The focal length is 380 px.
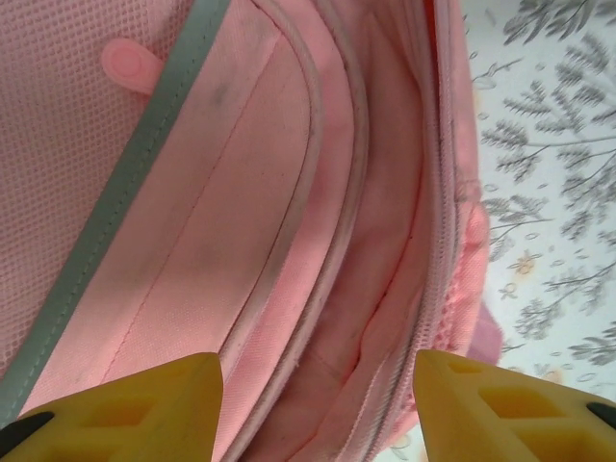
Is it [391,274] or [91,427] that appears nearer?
[91,427]

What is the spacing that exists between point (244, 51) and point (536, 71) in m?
0.15

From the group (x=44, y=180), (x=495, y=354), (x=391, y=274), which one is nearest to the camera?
(x=44, y=180)

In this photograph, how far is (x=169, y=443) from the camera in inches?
2.49

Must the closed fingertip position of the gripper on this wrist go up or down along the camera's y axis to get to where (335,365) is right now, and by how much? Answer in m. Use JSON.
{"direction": "down", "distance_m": 0.020}

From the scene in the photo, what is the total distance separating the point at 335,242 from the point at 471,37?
4.99 inches

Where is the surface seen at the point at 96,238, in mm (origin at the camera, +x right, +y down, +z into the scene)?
(-69, 2, 120)

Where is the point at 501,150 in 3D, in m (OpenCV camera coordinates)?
(0.099, -0.042, 0.193)

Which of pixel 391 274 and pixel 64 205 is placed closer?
pixel 64 205

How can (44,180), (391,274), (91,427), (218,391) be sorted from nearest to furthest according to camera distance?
(91,427) → (218,391) → (44,180) → (391,274)

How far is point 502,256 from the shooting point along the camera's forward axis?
20.4 centimetres

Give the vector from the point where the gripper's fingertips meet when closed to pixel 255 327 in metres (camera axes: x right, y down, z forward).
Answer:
(-0.022, 0.001, 0.045)

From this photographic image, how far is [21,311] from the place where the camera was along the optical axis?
12.0 cm

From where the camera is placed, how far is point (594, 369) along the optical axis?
22.1 centimetres

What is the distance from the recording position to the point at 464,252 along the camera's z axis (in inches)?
5.05

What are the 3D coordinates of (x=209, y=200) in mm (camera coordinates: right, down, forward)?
(-34, -10, 125)

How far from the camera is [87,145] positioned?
0.12 meters

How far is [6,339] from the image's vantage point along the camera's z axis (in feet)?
0.40

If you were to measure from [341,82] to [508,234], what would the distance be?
0.416 feet

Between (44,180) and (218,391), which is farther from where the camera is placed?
(44,180)

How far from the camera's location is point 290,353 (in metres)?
0.15

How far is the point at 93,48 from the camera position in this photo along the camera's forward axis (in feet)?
0.37

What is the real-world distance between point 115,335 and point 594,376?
0.854 feet

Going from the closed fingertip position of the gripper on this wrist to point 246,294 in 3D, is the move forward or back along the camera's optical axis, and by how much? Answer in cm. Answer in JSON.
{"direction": "forward", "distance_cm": 3.8}

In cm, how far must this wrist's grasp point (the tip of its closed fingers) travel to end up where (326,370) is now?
6.2

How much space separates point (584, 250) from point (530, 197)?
4.6cm

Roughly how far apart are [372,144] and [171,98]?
77mm
